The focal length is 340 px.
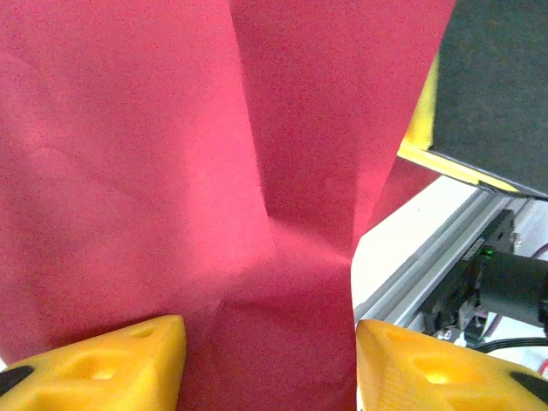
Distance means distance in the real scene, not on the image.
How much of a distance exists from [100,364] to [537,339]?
0.386 meters

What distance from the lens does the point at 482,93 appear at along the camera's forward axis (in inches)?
3.47

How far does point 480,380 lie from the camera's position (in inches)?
2.51

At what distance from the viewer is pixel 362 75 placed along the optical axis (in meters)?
0.086

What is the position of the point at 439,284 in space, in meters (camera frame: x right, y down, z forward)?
(0.155, 0.075, 0.322)

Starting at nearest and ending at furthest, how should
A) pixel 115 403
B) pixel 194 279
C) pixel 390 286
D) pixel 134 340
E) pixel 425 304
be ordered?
1. pixel 115 403
2. pixel 134 340
3. pixel 194 279
4. pixel 390 286
5. pixel 425 304

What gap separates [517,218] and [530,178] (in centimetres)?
44.0

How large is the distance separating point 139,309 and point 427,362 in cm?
7.0

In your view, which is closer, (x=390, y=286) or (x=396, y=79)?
(x=396, y=79)

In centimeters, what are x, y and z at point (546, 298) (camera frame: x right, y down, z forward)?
(23.8, 8.1, 29.9)

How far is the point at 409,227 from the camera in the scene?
0.274 metres

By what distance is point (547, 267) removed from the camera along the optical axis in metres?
0.313

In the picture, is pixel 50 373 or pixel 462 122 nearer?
pixel 50 373

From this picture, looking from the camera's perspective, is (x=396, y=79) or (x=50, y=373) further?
(x=396, y=79)

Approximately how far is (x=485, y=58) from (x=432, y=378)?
0.255 feet

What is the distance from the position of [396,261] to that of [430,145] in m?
0.193

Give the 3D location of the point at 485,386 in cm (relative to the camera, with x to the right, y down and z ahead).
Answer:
(3.8, 3.2, 6.0)

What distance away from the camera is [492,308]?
0.338m

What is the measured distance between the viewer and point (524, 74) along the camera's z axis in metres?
0.084

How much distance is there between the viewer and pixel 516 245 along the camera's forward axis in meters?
0.447

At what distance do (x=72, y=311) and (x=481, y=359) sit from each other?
9.2cm

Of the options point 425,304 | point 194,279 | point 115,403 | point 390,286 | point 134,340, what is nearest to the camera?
point 115,403

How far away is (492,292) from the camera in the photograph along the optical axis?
330 mm
